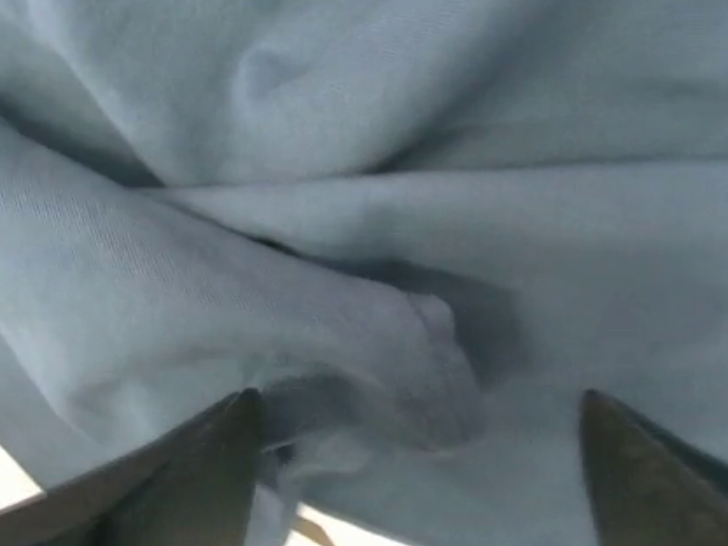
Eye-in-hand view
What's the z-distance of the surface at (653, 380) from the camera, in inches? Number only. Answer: 6.2
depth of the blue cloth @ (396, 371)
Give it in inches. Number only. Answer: 5.9
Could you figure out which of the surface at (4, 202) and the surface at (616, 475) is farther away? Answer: surface at (4, 202)
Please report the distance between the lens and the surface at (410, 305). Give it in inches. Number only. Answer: 5.9
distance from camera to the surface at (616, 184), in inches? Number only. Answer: 5.8
